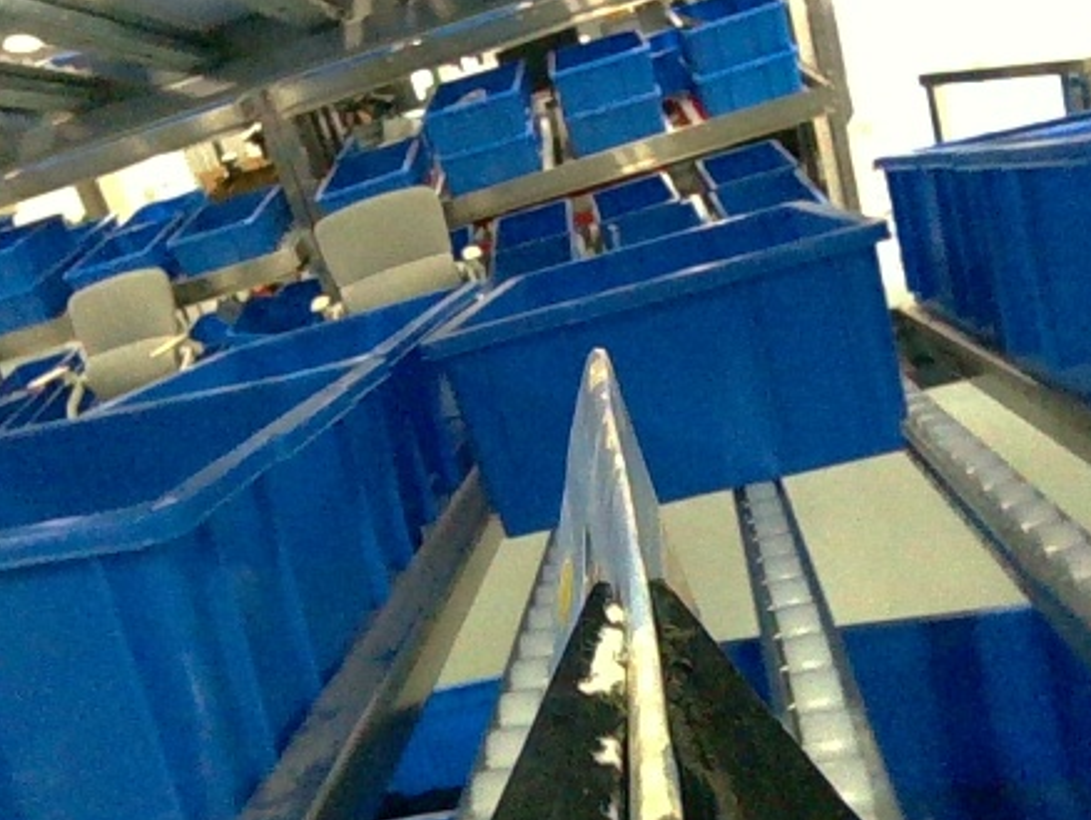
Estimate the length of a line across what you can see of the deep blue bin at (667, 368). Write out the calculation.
Physical size: about 32.2 cm
Endpoints: (465, 416), (887, 316)
Apparent size = sqrt((887 - 465)^2 + (416 - 316)^2) = 434 px
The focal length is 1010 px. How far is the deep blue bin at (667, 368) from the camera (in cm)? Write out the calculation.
Distance from the camera = focal length * physical size / apparent size = 1010 * 32.2 / 434 = 74.9 cm
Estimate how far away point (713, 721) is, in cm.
7.6
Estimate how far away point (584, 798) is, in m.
0.069
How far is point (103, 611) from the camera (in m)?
0.408
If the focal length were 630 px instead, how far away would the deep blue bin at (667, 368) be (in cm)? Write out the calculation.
Distance from the camera = focal length * physical size / apparent size = 630 * 32.2 / 434 = 46.7 cm
